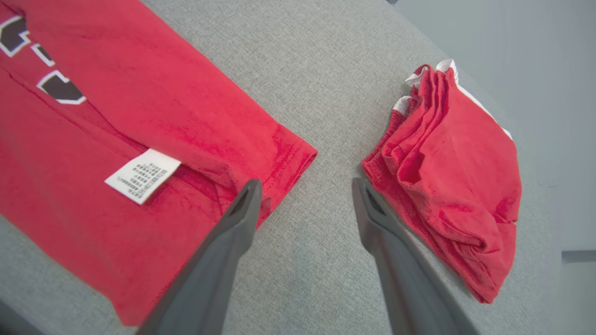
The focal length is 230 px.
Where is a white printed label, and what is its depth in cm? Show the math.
Pixel: (139, 177)
Edge pixels: (122, 193), (161, 153)
Span in the image = sqrt((161 - 122)^2 + (193 - 153)^2) = 56 px
True span: about 3.0 cm
Depth = focal length * true span / span in the image = 230 * 3.0 / 56 = 12.3 cm
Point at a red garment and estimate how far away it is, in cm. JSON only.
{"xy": [441, 169], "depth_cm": 17.4}
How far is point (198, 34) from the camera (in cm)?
18.1
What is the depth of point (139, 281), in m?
0.125
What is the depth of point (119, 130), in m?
0.140
